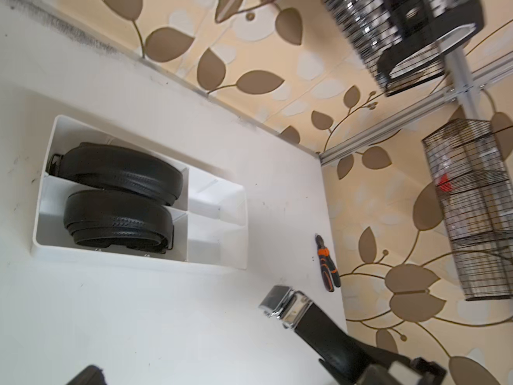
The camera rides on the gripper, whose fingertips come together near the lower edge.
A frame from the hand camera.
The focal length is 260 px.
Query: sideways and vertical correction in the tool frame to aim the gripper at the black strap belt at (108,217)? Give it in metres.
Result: Move 0.14 metres to the left and 0.03 metres down.
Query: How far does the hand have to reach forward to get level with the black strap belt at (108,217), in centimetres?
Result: Roughly 21 centimetres.
